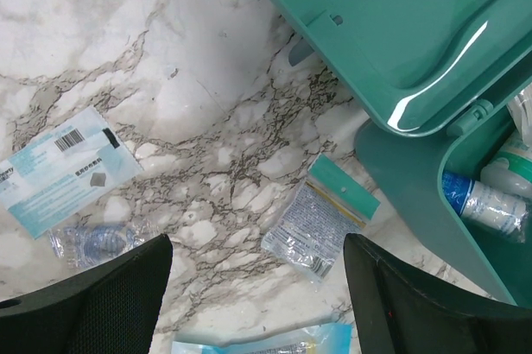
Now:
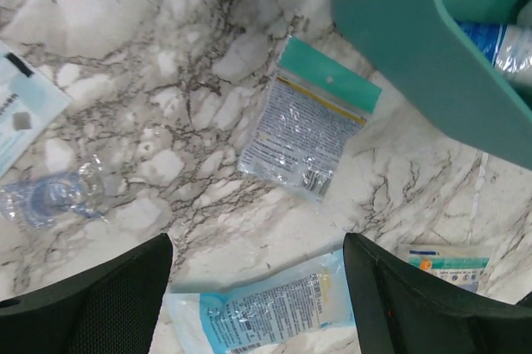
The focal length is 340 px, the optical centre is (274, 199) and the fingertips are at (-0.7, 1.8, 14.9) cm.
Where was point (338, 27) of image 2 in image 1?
[357, 153]
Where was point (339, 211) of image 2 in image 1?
[331, 291]
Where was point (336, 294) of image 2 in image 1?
out of view
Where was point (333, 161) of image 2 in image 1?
[336, 252]
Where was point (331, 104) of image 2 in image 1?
[341, 208]
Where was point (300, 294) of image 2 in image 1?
out of view
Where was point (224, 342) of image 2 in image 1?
out of view
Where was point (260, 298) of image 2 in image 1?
out of view
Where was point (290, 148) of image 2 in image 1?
[305, 237]
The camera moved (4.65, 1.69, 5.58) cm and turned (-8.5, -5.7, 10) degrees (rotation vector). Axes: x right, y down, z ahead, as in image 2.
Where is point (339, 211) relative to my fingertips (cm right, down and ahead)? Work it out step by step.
Match in image 1: (331, 291)
Lens distortion: small
Corrected for the turn = (331, 291) rotated by (8.5, 5.7, -10) degrees = (375, 226)
Parallax in x = 375 − 339 = 36 px
Pixels from centre = 375 − 274 = 101 px
Depth = (focal length × move right − pixels from centre × move ahead) ÷ parallax = (340 × 4.65 − 101 × 5.58) ÷ 36 = (1581 − 563.58) ÷ 36 = 1017.42 ÷ 36 = 28.3 cm
Right of the camera = (x − centre x) × depth ÷ focal length = (339 − 274) × 28.3 ÷ 340 = 5.4 cm
Down from the camera = (y − centre y) × depth ÷ focal length = (211 − 199) × 28.3 ÷ 340 = 1.0 cm
Offset = (right, down, depth) − fingertips = (5.4, 1.0, 28.3) − (-0.7, 1.8, 14.9) = (6.1, -0.8, 13.4) cm
Between the fingers? no
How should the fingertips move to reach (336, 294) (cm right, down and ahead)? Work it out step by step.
Match in image 1: out of view, so can't triangulate
Depth by eye ≈ 28.8 cm
Right of the camera = (x − centre x) × depth ÷ focal length = (336 − 274) × 28.8 ÷ 340 = 5.3 cm
Down from the camera = (y − centre y) × depth ÷ focal length = (294 − 199) × 28.8 ÷ 340 = 8.0 cm
Offset = (right, down, depth) − fingertips = (5.3, 8.0, 28.8) − (-0.7, 1.8, 14.9) = (6.0, 6.2, 13.9) cm
Between the fingers? no
